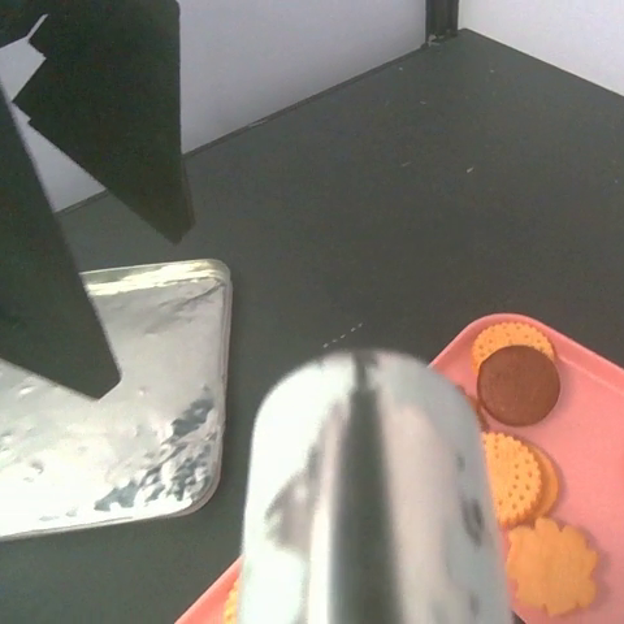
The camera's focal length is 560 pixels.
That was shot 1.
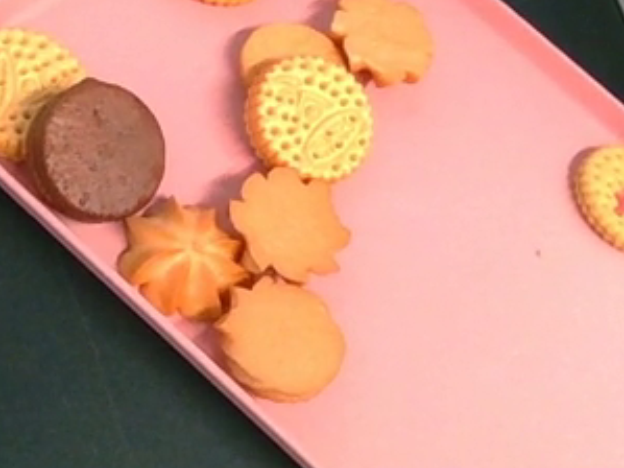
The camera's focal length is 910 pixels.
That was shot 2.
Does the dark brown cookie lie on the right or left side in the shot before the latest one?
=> right
